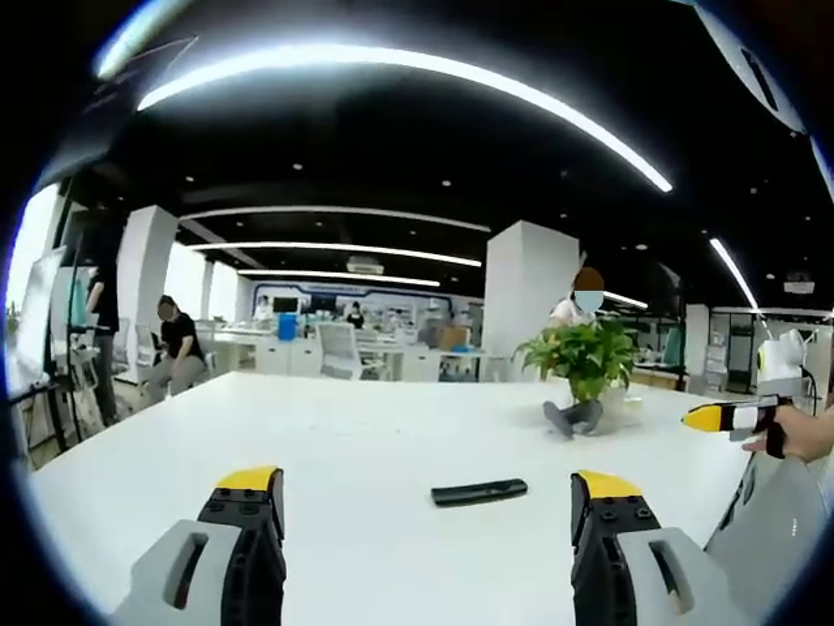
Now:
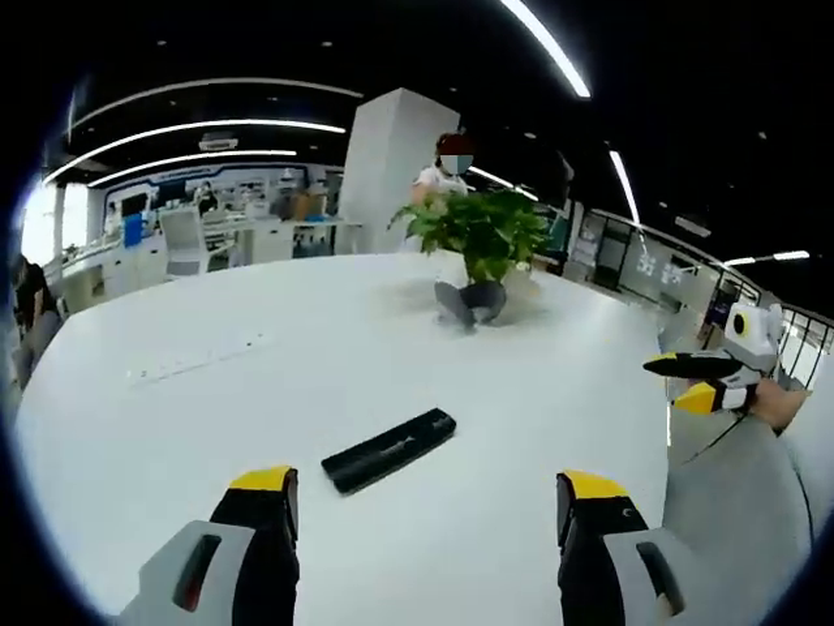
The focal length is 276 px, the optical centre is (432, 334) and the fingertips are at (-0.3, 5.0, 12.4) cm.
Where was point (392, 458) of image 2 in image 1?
[478, 497]
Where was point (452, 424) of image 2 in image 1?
[526, 487]
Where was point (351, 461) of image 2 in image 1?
[450, 492]
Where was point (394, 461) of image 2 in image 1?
[479, 498]
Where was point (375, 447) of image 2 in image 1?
[469, 489]
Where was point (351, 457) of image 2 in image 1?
[451, 491]
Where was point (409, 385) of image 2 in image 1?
[504, 467]
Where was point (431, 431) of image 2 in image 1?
[509, 488]
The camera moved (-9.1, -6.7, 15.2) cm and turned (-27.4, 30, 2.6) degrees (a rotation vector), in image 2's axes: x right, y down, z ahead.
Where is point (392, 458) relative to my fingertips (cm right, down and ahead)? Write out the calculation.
In image 1: (478, 497)
Lens distortion: too large to triangulate
Depth ≈ 23.6 cm
Right of the camera ≈ -3.6 cm
Down from the camera ≈ 11.5 cm
Offset = (right, down, depth) - fingertips = (-3.6, 11.5, 23.6) - (-0.3, 5.0, 12.4) = (-3.3, 6.5, 11.2) cm
Would the fingertips close on that exact spot? no
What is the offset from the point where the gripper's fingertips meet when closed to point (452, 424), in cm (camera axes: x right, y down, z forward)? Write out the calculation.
In image 1: (526, 487)
Lens distortion: too large to triangulate
Depth ≈ 29.0 cm
Right of the camera ≈ 2.3 cm
Down from the camera ≈ 9.8 cm
Offset = (right, down, depth) - fingertips = (2.3, 9.8, 29.0) - (-0.3, 5.0, 12.4) = (2.6, 4.8, 16.6) cm
Would the fingertips close on that exact spot? no
